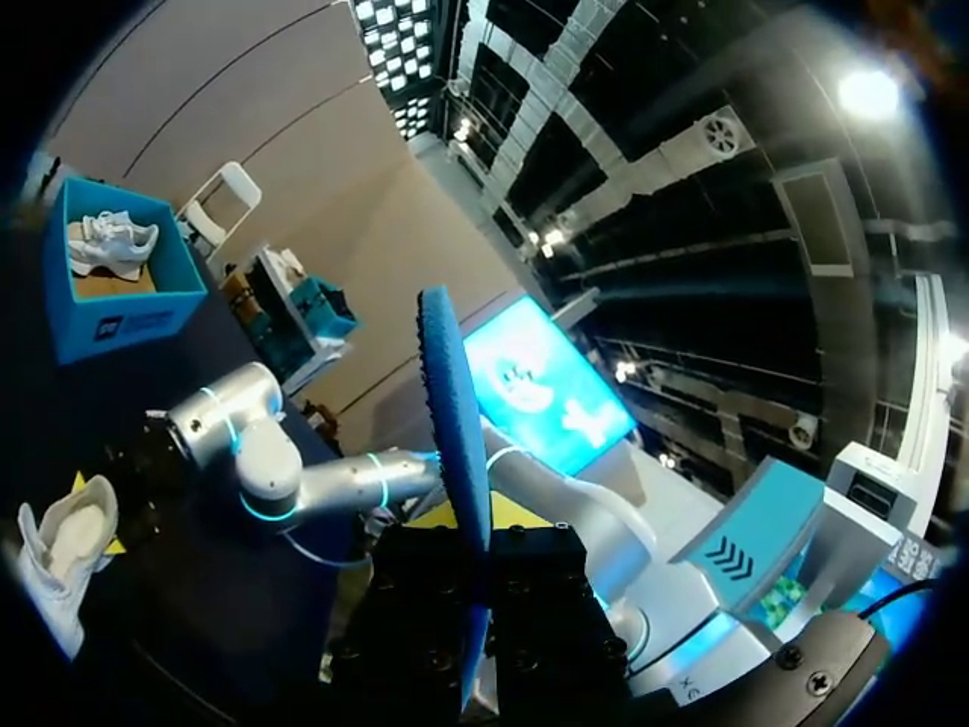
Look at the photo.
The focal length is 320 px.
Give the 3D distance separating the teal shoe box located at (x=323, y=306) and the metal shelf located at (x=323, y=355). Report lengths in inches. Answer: 10.2
